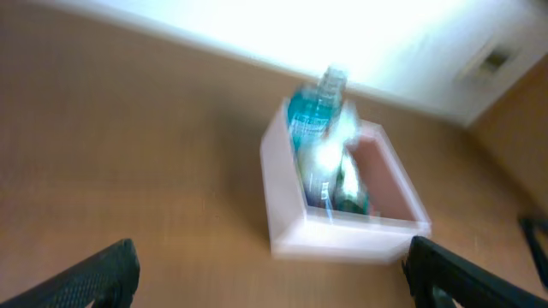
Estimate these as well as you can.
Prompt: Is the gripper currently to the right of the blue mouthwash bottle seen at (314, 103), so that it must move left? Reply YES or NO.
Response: NO

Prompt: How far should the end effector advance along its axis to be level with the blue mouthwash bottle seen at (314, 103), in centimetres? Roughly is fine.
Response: Approx. 30 cm.

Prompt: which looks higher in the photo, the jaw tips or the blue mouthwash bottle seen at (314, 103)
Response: The blue mouthwash bottle seen at (314, 103).

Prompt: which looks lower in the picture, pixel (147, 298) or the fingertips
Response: Pixel (147, 298).

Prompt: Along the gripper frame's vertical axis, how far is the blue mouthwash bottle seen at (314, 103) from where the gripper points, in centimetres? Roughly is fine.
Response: 3 cm down.

